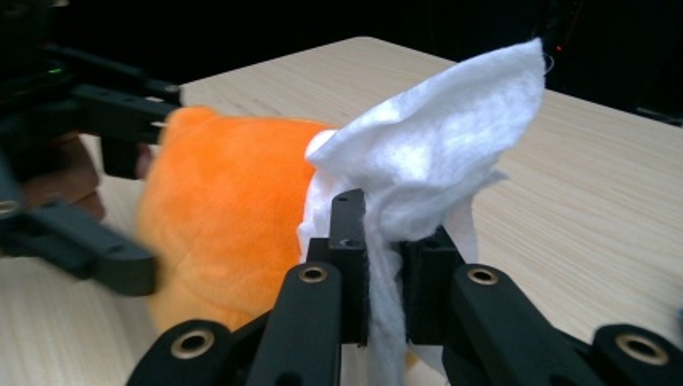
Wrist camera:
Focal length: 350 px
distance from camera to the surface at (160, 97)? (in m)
It's roughly 0.178 m from the lens.
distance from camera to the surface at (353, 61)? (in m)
It's roughly 0.564 m from the lens.
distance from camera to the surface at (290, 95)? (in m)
It's roughly 0.463 m from the lens.
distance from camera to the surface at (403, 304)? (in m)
It's roughly 0.080 m from the lens.
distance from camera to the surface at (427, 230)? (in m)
It's roughly 0.081 m from the lens.
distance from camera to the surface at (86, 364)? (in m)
It's roughly 0.190 m from the lens.
